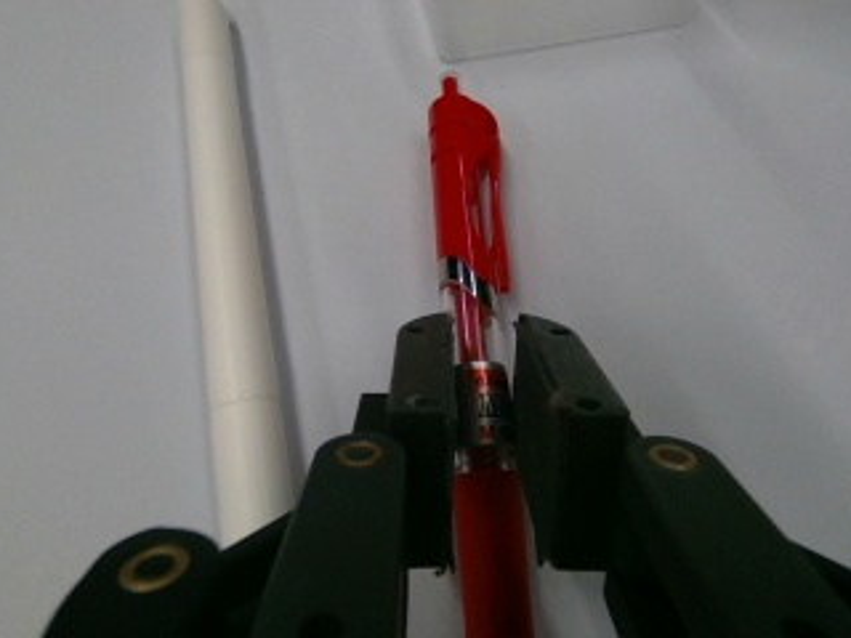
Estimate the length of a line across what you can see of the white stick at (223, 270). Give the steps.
Actual span ≈ 1.3 cm
Edges: (196, 273), (260, 267)
Apparent span = sqrt((260 - 196)^2 + (273 - 267)^2) = 64 px
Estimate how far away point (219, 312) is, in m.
0.118
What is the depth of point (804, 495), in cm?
10.7
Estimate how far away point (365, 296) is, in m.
0.126
